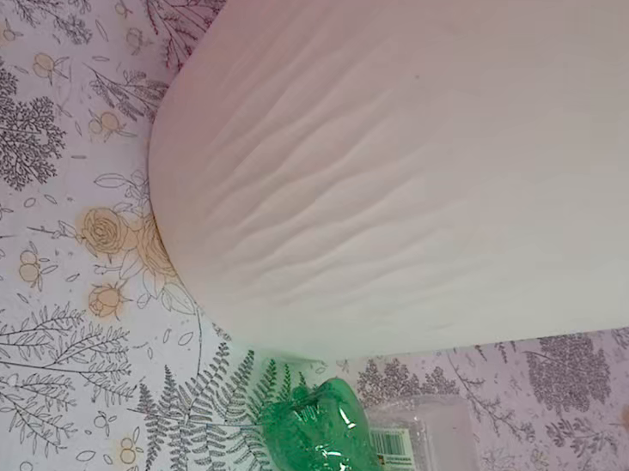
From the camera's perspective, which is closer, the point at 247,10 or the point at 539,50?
the point at 539,50

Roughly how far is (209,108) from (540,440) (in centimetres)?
44.2

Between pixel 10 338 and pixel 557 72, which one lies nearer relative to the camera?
pixel 557 72

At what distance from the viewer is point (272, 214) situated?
27.3cm

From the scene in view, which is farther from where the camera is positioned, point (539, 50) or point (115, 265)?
point (115, 265)

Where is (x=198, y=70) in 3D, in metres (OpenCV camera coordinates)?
(-0.066, -0.082, 0.324)

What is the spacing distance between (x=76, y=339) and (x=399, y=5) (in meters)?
0.218

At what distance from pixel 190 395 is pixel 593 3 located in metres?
0.263

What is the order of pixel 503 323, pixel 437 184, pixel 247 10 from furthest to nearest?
1. pixel 247 10
2. pixel 503 323
3. pixel 437 184

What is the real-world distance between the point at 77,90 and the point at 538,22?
0.265m

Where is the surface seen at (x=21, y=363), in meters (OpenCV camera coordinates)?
(-0.154, 0.062, 0.274)

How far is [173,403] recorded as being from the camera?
1.068ft

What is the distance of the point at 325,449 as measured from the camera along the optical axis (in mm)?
328

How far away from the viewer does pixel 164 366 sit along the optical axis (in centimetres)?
32.9

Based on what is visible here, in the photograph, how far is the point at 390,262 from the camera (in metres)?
0.247

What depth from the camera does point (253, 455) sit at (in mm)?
352

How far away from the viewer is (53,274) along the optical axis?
30.0 centimetres

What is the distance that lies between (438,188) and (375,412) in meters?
0.221

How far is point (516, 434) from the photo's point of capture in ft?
1.776

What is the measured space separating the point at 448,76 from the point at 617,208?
0.198ft

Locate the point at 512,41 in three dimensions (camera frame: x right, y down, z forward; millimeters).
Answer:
(51, -48, 181)

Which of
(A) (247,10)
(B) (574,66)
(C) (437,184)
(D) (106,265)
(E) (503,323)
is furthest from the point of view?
(D) (106,265)

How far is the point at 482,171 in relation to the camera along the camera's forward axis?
202 mm
